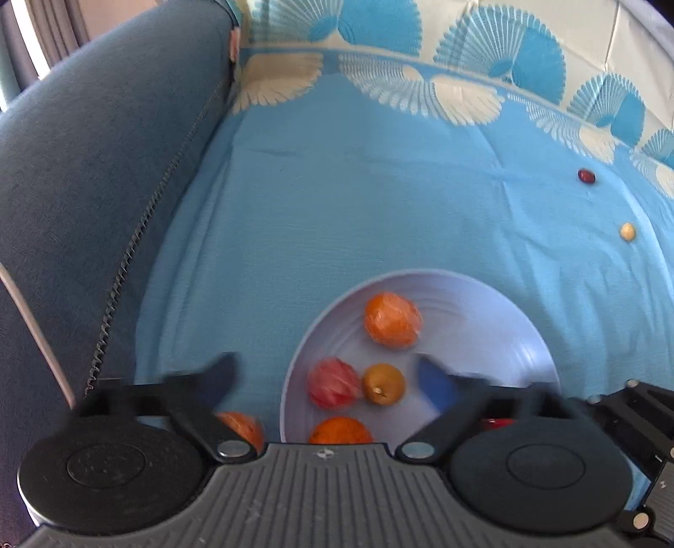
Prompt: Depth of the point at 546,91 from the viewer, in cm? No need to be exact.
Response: 39

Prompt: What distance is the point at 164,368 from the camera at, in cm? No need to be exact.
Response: 18

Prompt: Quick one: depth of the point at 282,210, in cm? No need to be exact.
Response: 26

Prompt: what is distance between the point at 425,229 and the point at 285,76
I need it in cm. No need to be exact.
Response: 33

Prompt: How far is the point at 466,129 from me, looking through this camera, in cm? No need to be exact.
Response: 35

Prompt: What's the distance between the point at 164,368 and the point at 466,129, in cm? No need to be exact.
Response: 43

